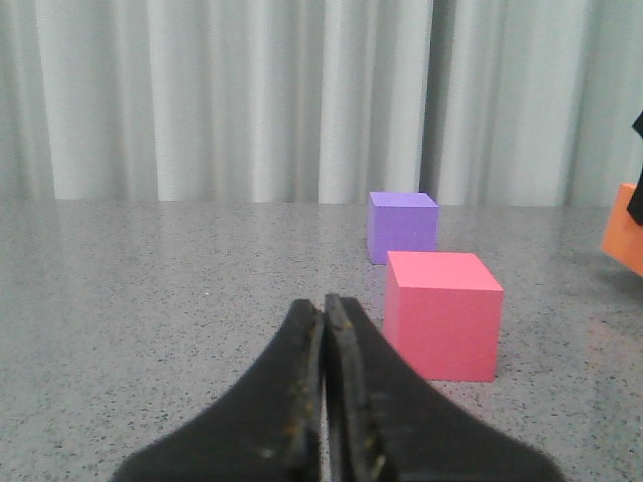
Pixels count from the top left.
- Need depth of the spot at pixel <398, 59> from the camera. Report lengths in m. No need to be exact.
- around 0.67 m
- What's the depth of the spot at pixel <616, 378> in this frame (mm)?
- around 303 mm
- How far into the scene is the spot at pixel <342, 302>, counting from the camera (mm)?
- around 120 mm
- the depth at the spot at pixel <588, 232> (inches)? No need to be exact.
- around 23 in
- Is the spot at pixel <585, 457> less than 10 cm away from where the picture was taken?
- no
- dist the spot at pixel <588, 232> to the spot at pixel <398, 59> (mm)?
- around 326 mm
